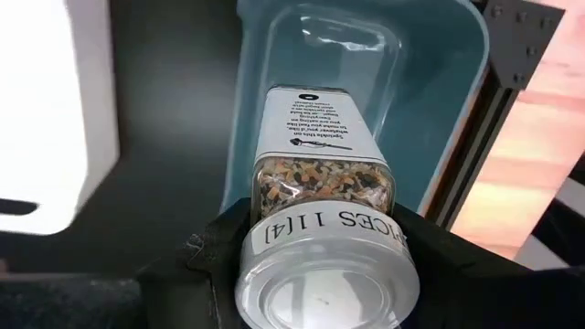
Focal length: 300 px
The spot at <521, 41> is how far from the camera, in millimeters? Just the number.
225
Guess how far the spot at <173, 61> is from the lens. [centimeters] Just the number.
24.1
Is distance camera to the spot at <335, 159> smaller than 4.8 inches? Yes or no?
yes
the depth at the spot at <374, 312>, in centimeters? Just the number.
7.1
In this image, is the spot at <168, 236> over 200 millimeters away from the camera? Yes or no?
yes
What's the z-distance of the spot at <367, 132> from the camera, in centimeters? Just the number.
10.6
